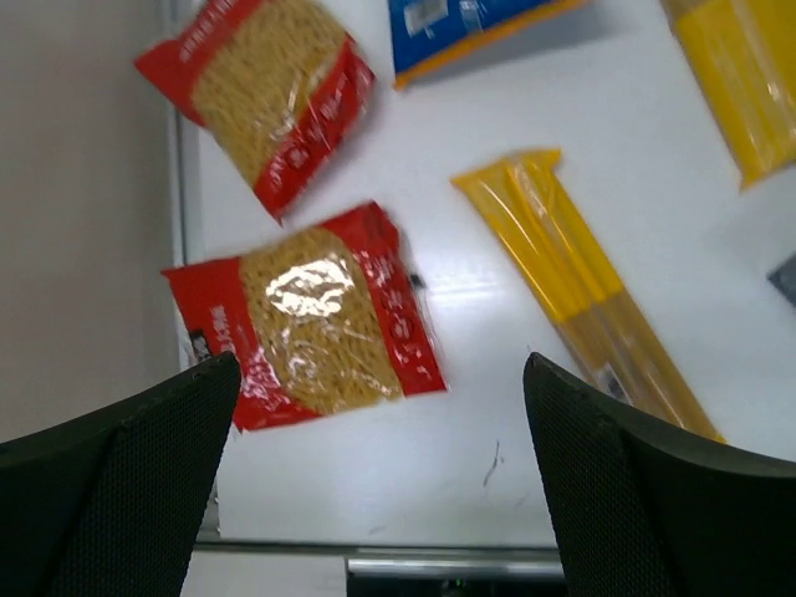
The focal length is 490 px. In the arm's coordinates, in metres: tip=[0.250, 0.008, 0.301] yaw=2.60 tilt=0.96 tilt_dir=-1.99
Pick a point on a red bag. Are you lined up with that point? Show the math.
Red bag: at (316, 314)
Where the gripper would land if it went straight down: (449, 345)
Offset right in the picture ≈ -0.109 m
Offset up in the picture ≈ 0.026 m
Picture right, in the arm's axes = (cos(yaw), sin(yaw)) = (cos(2.60), sin(2.60)) = (-0.857, 0.516)
Picture up, in the arm's axes = (-sin(yaw), cos(yaw)) = (-0.516, -0.857)
Move = offset right × picture right + offset up × picture up = -0.109 × (-0.857, 0.516) + 0.026 × (-0.516, -0.857) = (0.080, -0.079) m
Goal = tip + move = (0.250, 0.008) + (0.080, -0.079) = (0.330, -0.071) m
Distance to move = √(0.080² + (-0.079)²) = 0.112 m
Lined up (within 0.02 m)? 0.112 ≥ 0.02, so no
